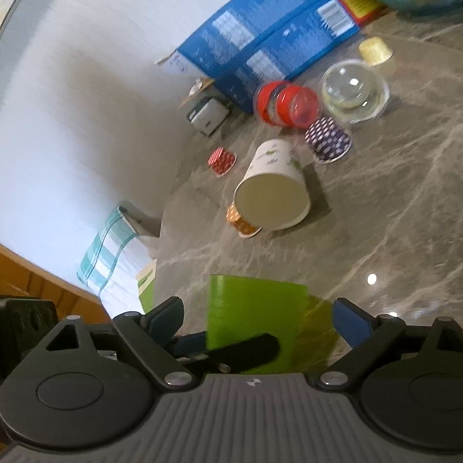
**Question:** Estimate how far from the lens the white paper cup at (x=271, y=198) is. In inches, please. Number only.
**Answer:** 9.5

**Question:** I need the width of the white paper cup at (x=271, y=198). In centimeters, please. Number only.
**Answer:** 6.6

